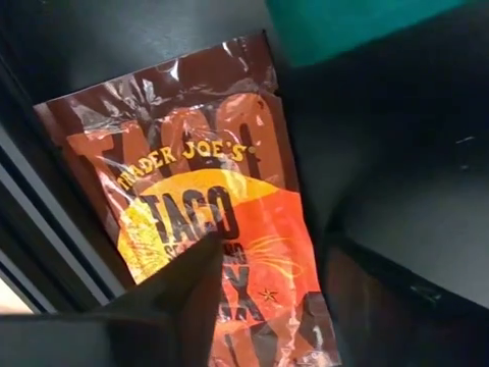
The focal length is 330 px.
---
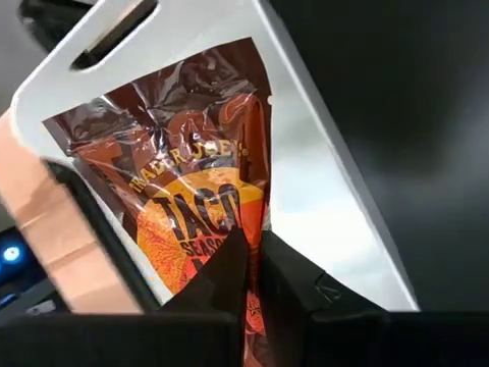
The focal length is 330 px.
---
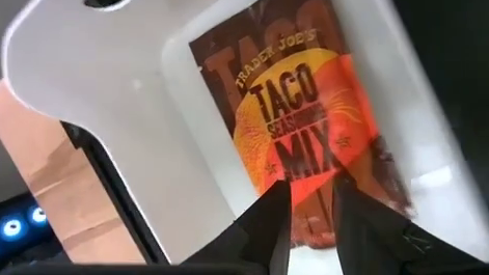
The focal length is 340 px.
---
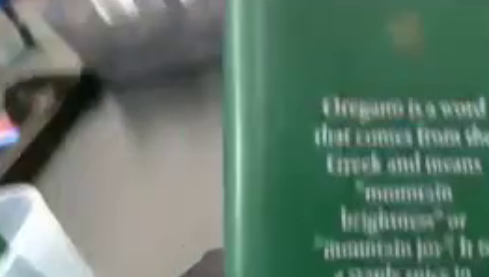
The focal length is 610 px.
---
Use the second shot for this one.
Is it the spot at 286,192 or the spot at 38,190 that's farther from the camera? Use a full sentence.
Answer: Checking the spot at 286,192 against the spot at 38,190, the farther from the camera turns out to be the spot at 38,190.
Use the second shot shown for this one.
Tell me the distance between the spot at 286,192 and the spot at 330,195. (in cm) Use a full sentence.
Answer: The vector from the spot at 286,192 to the spot at 330,195 has a length of 2.8 cm.
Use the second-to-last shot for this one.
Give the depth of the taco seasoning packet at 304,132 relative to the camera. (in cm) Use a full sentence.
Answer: Relative to the camera, the taco seasoning packet at 304,132 sits at a depth of 16.9 cm.
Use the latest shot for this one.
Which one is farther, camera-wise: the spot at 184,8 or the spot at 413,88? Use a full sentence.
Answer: In terms of distance to the camera, between the spot at 184,8 and the spot at 413,88 the larger belongs to the spot at 184,8.
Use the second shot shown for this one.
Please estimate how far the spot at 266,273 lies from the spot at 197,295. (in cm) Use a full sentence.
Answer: Taking depth into account, the spot at 266,273 and the spot at 197,295 are 2.7 cm apart.
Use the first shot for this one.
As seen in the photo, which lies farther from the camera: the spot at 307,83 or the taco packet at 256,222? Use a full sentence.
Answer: Given the spot at 307,83 and the taco packet at 256,222, the farther one from the lens is the taco packet at 256,222.
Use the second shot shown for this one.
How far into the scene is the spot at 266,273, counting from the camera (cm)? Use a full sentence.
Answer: Seen from the camera, the spot at 266,273 lies at a depth of 8.5 cm.
